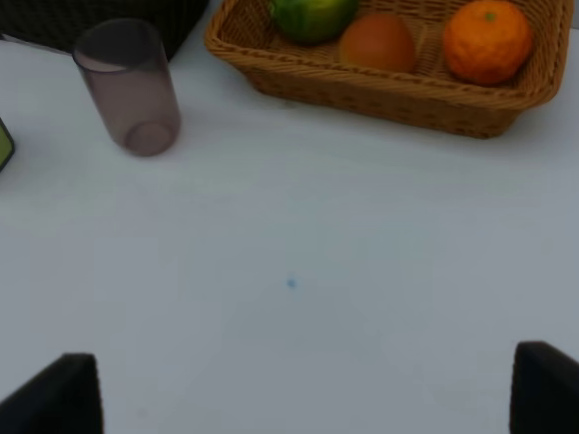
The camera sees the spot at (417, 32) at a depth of 62.6 centimeters.
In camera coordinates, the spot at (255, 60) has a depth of 51.5 centimeters.
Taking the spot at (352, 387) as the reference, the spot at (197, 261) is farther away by 7.1 centimeters.
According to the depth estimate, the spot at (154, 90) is 49.4 centimeters from the camera.
